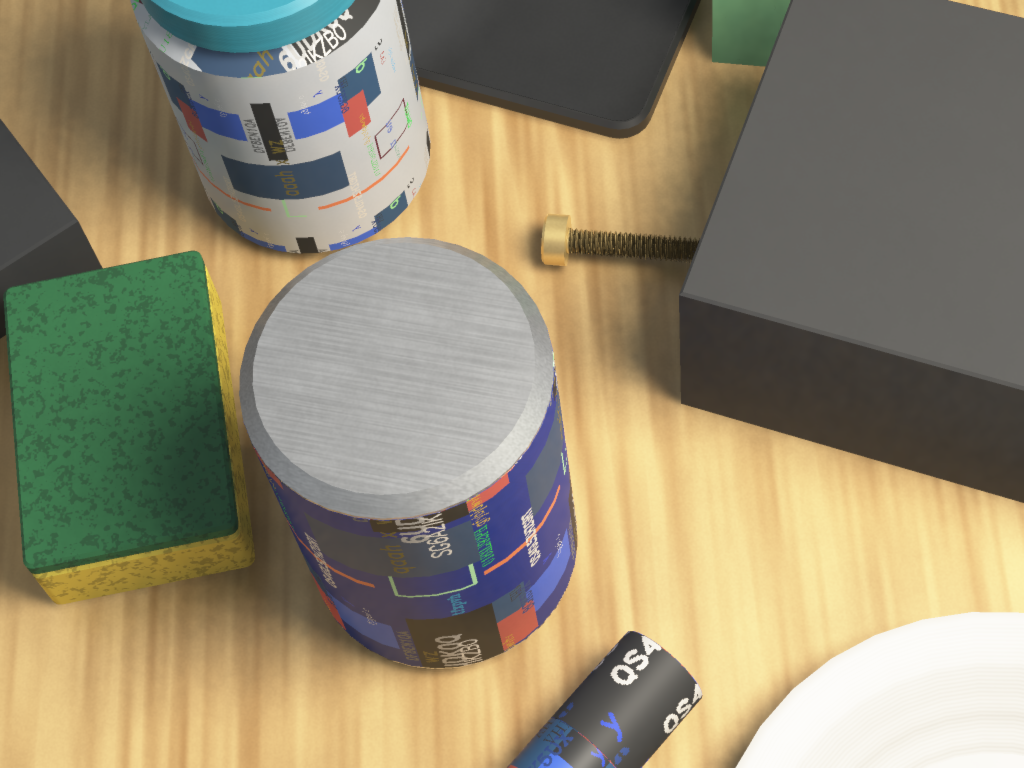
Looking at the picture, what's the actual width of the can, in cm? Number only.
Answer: 7.3
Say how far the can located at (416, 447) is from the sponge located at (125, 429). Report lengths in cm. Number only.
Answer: 13.1
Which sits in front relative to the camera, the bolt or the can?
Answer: can
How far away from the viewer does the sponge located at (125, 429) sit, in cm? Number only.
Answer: 55.5
